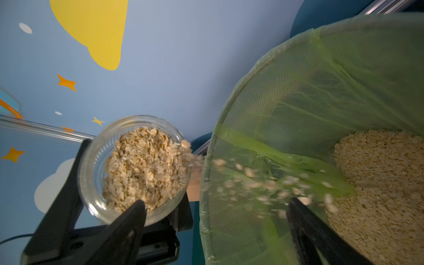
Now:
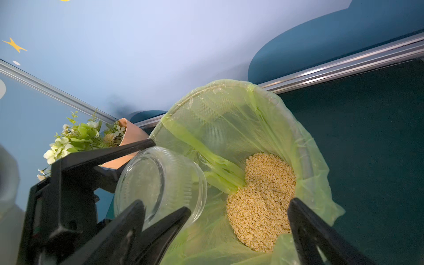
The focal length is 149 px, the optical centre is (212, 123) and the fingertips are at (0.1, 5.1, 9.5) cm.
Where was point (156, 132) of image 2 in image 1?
[212, 147]
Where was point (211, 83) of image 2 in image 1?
[256, 65]
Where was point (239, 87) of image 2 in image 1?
[295, 46]
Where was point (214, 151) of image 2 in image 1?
[284, 150]
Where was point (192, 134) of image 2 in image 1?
[251, 137]
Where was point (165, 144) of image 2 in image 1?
[225, 157]
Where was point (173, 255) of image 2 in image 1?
out of view
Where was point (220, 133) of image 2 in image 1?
[284, 125]
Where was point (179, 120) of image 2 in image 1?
[232, 125]
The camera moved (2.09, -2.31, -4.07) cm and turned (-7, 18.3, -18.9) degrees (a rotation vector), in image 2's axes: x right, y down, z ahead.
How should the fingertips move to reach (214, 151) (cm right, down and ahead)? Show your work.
Same point in image 1: (284, 150)
Lens distortion: small
Corrected for the turn = (284, 150) rotated by (7, -18.3, 18.9) degrees = (223, 142)
Disparity in x = 223 - 214 = 9 px, too small to triangulate
Depth by eye ~ 35.4 cm
Right of the camera ~ 0.5 cm
Down from the camera ~ 6.1 cm
Offset = (right, down, depth) - fingertips = (0.5, 6.1, 35.4) - (0.1, 5.1, 9.5) = (0.4, 1.0, 25.9) cm
Between the fingers? no
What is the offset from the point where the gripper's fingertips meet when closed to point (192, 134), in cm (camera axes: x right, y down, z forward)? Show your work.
Same point in image 1: (251, 137)
Lens distortion: small
Corrected for the turn = (251, 137) rotated by (7, -18.3, 18.9) degrees = (200, 123)
Disparity in y = 123 - 134 = -11 px
Pixels from centre = 123 - 123 = 0 px
Depth = (focal length * move down - pixels from centre * move ahead) / disparity = (149 * (-2.31) - 0 * (-4.07)) / (-11) = (-344.19 - 0) / (-11) = -344.19 / (-11) = 31.3 cm
Right of the camera ~ -4.3 cm
Down from the camera ~ 2.0 cm
Offset = (right, down, depth) - fingertips = (-4.3, 2.0, 31.3) - (0.1, 5.1, 9.5) = (-4.4, -3.1, 21.8) cm
Between the fingers? no
